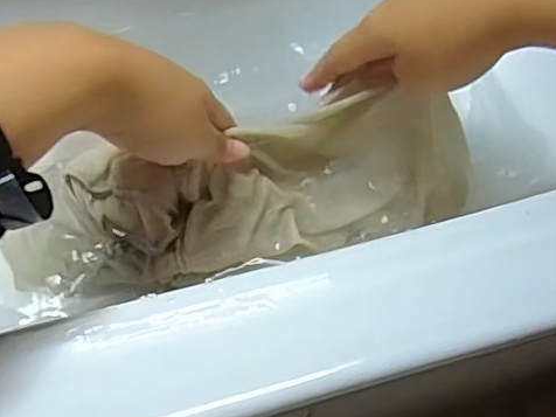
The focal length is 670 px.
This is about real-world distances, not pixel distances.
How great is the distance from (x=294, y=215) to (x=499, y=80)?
0.646 ft

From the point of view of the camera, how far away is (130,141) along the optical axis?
0.30m

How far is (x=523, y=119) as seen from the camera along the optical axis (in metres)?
0.47

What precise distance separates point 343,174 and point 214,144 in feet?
0.34

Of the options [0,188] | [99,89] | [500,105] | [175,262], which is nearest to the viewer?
[0,188]

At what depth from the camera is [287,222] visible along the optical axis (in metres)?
0.41

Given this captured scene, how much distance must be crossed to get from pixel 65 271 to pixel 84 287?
1.5 cm

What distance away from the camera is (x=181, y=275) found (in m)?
0.39

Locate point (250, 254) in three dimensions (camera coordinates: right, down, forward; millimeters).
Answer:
(-17, 28, 408)

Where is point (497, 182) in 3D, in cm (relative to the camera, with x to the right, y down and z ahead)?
(15.1, -1.8, 45.8)

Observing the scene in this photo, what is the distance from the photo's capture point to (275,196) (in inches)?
16.07

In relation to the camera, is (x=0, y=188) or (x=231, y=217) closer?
(x=0, y=188)

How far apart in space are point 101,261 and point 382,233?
0.18 meters

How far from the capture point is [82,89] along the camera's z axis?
0.850 feet

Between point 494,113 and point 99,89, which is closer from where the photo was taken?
point 99,89

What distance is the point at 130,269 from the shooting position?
407mm

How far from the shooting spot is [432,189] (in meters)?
0.42

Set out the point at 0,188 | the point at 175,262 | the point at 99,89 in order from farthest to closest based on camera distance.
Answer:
1. the point at 175,262
2. the point at 99,89
3. the point at 0,188

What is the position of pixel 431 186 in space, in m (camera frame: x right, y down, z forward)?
(0.097, -0.014, 0.420)

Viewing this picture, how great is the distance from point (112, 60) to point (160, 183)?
0.426ft

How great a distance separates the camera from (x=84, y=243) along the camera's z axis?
404mm

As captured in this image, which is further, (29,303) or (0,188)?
(29,303)

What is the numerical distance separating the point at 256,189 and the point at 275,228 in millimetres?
26
